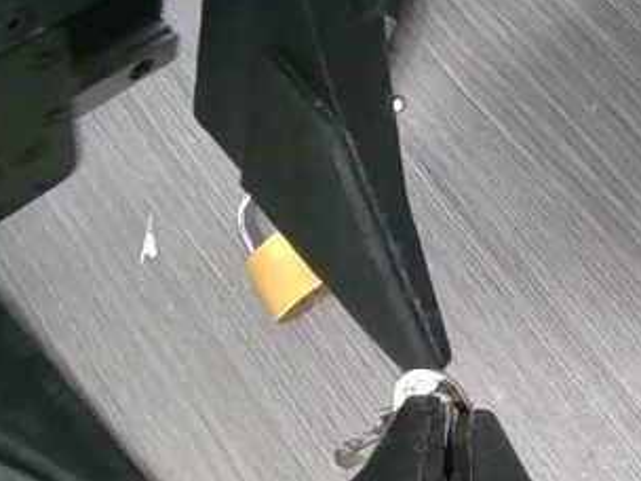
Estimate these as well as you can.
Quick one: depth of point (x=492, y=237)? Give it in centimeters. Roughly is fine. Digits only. 35
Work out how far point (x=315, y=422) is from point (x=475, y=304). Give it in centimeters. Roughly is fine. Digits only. 9
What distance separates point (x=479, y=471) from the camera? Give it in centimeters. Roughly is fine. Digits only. 11
